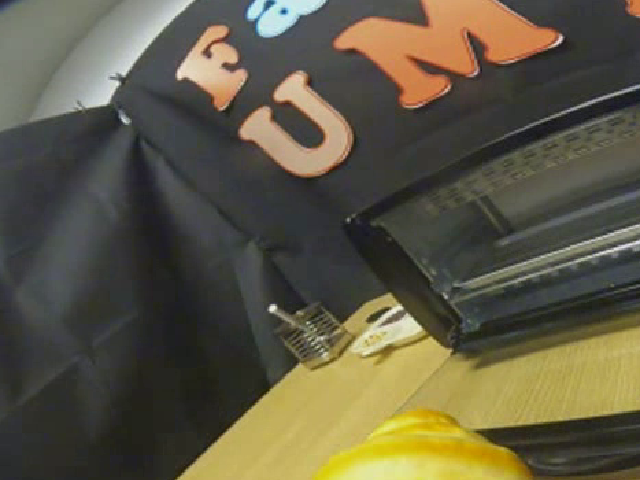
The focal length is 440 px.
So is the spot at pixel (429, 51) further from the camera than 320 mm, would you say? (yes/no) Yes.
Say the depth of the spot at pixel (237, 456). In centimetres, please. 62
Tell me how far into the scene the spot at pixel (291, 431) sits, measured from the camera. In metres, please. 0.57
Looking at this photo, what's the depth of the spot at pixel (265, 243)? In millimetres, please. 1337
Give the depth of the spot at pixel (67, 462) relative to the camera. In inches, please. 32
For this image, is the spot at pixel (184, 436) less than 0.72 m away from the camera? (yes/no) No.
